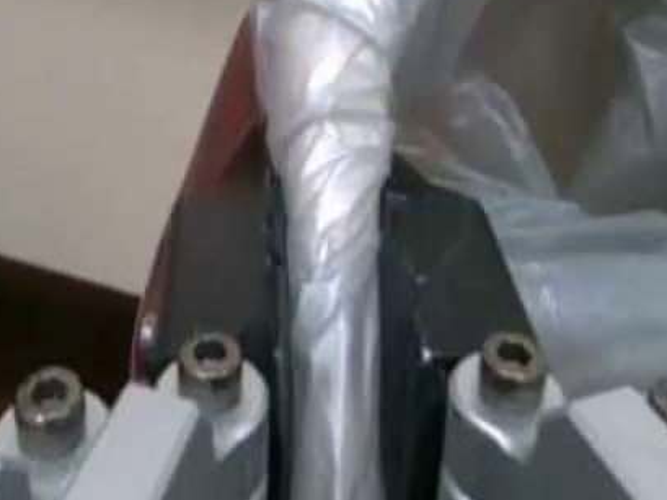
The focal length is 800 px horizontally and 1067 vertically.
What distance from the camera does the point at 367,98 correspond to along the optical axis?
12.7cm

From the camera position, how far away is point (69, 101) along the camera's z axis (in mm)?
300

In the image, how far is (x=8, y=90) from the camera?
0.295 meters

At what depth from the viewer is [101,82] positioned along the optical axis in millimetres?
299

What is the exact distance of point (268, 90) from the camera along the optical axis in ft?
0.428

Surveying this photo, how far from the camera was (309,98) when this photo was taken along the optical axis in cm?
12.6

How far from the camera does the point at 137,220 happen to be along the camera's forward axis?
0.322 m

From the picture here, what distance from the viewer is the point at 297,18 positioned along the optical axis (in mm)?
130
